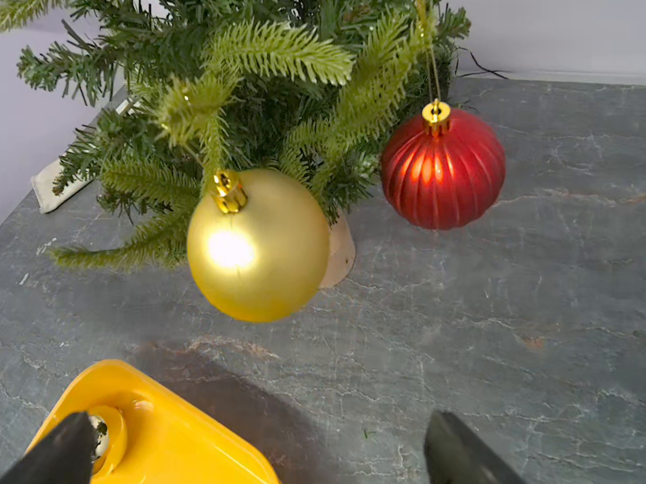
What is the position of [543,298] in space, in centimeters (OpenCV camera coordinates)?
(18.2, 4.3, 38.0)

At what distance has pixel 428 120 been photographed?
183 millimetres

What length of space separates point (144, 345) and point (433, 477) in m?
0.413

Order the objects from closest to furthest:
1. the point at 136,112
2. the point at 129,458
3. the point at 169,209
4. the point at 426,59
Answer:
1. the point at 426,59
2. the point at 136,112
3. the point at 169,209
4. the point at 129,458

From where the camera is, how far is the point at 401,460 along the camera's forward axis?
336mm

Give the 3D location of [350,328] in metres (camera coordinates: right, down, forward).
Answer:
(0.022, 0.076, 0.399)

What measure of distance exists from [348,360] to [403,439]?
0.236 ft

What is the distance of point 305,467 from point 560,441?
18.8 cm

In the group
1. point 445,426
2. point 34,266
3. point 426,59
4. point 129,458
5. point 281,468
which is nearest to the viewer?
point 445,426

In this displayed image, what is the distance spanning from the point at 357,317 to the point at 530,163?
23.7 cm

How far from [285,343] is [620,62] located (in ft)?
1.518

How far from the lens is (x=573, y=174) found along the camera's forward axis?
0.434 metres

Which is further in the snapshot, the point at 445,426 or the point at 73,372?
the point at 73,372

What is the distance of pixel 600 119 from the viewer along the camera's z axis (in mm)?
461

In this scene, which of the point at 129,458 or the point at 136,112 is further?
the point at 129,458

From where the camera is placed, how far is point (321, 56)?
15.9cm

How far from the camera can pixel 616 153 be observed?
0.437 metres

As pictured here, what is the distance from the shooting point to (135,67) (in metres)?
0.205

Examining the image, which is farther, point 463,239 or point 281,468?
point 463,239

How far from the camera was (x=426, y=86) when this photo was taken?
0.196 metres

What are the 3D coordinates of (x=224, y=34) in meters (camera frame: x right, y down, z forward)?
(-0.049, -0.096, 0.185)

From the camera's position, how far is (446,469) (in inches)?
3.67

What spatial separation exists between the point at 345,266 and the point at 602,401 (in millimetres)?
214
